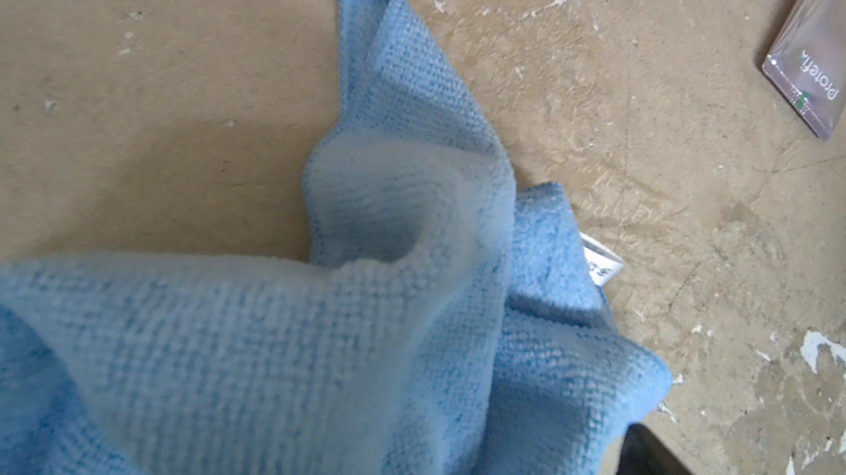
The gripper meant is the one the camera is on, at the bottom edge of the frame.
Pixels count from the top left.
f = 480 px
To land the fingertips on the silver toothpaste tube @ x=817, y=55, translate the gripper 16.9 centimetres to the right, 3.8 centimetres up and 15.5 centimetres forward.
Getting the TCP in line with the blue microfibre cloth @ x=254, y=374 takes 2.7 centimetres to the left and 3.3 centimetres up.
